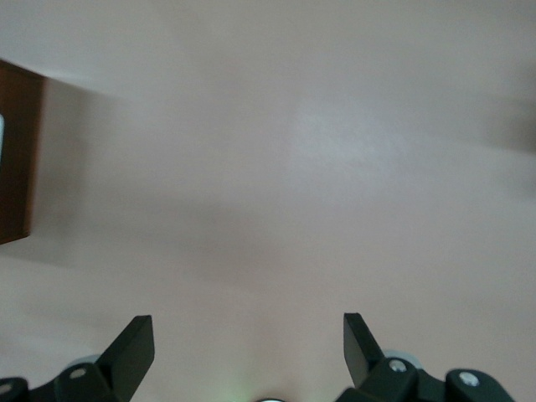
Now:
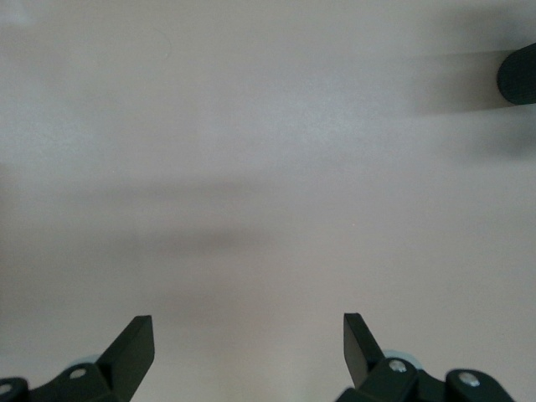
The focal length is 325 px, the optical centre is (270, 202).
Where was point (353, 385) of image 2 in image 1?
on the gripper
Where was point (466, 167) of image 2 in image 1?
[519, 200]
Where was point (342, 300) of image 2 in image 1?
[384, 291]
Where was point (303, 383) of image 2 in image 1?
[329, 360]
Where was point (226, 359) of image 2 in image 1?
[266, 321]
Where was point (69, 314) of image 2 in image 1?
[138, 246]
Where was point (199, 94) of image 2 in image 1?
[310, 81]
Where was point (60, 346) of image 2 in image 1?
[121, 273]
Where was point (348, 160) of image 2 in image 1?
[421, 169]
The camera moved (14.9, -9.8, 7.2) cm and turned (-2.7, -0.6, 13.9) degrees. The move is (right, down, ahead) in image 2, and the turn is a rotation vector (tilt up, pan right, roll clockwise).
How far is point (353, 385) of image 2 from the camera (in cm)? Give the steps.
Match in image 1: it moves with the camera, so can't triangulate
Estimated depth ≈ 66.9 cm
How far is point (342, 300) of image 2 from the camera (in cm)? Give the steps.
Match in image 1: (384, 291)
Lens distortion: small
Corrected for the turn = (384, 291) rotated by (2.7, 0.6, -13.9) degrees = (403, 245)
Shift in x = 403 − 342 = 61 px
Pixels from centre = 403 − 270 = 133 px
Depth = (focal length × move right − pixels from centre × move ahead) / shift = (325 × 14.9 − 133 × 7.2) / 61 = (4842.5 − 957.6) / 61 = 3884.9 / 61 = 63.7 cm
